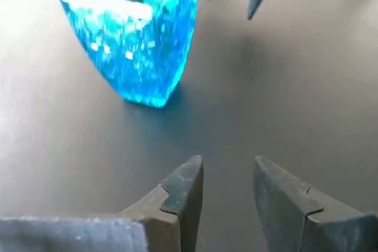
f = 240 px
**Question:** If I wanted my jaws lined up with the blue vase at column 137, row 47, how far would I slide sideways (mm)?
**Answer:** left by 55 millimetres

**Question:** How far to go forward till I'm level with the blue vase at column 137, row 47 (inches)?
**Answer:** ~2.3 inches

